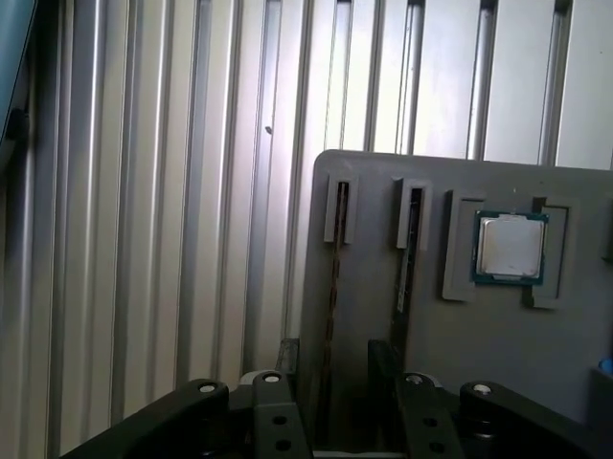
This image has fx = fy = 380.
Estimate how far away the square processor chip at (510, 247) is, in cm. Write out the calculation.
Actual size: about 3.7 cm
Endpoints: (508, 284), (512, 213)
Size in the image = sqrt((512 - 508)^2 + (284 - 213)^2) = 71 px
Depth = focal length * actual size / size in the image = 380 * 3.7 / 71 = 19.8 cm
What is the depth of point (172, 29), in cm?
21.5
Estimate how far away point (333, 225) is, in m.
0.192
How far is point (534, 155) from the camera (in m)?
0.205
